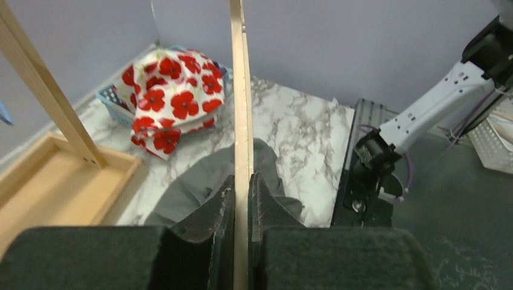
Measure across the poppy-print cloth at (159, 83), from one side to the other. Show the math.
Real size ≈ 20.0 cm
Opposite edges: (141, 58), (193, 130)
Size in pixels = √((193 − 141)² + (130 − 58)²) = 89 px
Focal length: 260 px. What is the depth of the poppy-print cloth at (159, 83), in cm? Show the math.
Distance = focal length × real size / size in pixels = 260 × 20.0 / 89 = 58.4 cm
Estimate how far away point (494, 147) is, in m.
0.695
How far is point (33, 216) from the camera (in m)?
0.511
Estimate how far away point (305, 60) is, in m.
0.829
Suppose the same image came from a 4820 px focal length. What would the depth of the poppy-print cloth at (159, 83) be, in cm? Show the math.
Distance = focal length × real size / size in pixels = 4820 × 20.0 / 89 = 1083.1 cm
